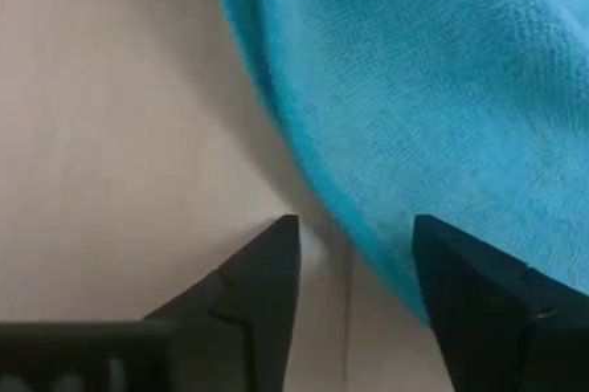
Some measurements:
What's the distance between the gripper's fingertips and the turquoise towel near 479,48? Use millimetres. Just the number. 65
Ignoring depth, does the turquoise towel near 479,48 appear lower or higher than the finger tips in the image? higher
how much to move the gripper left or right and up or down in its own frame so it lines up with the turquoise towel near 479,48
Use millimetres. right 38 and up 41
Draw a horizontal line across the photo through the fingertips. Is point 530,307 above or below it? below
